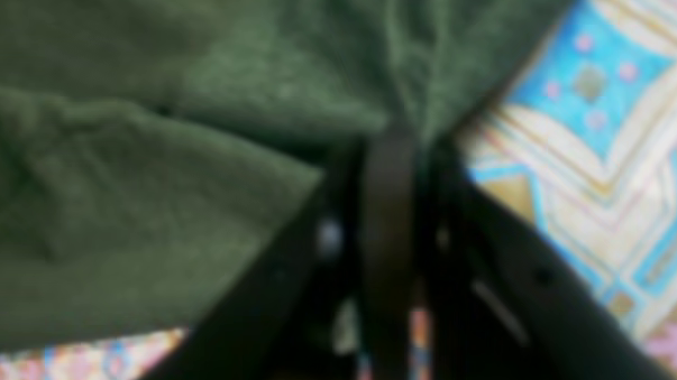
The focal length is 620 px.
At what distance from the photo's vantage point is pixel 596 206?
0.148 m

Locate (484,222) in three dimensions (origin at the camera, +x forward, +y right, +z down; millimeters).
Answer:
(90, 22, 5)

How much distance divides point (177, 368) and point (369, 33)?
116 millimetres

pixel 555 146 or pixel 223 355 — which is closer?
pixel 223 355

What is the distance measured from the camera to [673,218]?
13.9 cm

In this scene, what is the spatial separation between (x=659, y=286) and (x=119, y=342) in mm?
174

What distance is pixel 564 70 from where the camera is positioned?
150 millimetres

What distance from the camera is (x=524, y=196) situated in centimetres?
15.7

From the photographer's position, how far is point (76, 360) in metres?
0.229

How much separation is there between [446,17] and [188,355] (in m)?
0.109

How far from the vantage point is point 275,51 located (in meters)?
0.182

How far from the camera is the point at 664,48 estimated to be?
5.49 inches

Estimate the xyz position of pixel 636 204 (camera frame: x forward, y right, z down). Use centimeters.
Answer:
(14.3, 7.3, 0.3)

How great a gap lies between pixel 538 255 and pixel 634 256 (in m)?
0.077

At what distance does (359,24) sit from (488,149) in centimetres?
4.8

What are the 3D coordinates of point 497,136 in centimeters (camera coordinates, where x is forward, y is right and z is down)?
(15.5, 4.1, -1.4)

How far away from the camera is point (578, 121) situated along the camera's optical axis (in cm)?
15.0

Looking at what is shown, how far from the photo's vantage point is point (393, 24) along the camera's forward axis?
158 mm

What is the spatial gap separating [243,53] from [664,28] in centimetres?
11.5
